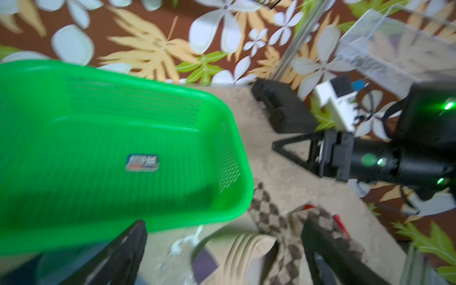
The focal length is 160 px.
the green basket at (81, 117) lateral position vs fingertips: 0.288 metres left.
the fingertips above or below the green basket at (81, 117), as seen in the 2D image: Below.
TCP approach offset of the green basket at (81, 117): 0.241 metres.
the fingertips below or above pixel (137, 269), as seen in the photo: Above.
